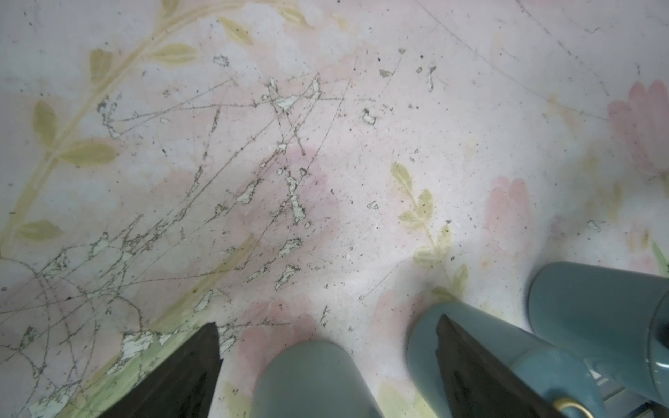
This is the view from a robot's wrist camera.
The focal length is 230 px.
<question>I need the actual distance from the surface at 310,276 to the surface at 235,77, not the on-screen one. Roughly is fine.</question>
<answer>Estimated: 0.14 metres.</answer>
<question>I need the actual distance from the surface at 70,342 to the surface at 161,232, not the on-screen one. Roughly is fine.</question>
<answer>Estimated: 0.08 metres.</answer>
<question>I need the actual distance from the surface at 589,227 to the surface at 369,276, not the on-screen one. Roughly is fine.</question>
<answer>Estimated: 0.23 metres.</answer>
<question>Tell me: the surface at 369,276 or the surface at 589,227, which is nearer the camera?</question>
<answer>the surface at 369,276</answer>
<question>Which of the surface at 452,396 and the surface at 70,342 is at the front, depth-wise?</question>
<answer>The surface at 452,396 is the nearer one.</answer>
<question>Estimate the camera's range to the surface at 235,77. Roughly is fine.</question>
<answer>Looks like 0.16 metres.</answer>
